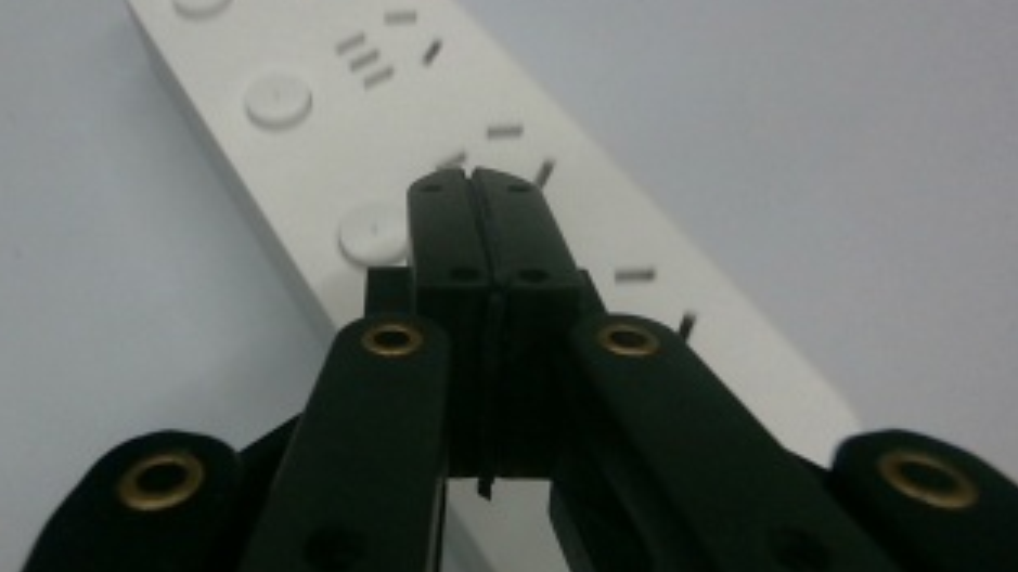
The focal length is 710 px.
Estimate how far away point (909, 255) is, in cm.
17.1
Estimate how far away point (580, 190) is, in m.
0.144
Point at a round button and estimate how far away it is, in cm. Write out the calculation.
Pixel: (278, 102)
Opposite edges: (245, 102), (310, 102)
Span in pixels = 310 - 245 = 65 px
Physical span: about 1.4 cm
Depth = focal length * physical span / span in pixels = 710 * 1.4 / 65 = 15.3 cm
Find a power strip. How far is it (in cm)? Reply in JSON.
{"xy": [346, 82], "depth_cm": 16.0}
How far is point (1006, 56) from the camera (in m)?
0.200
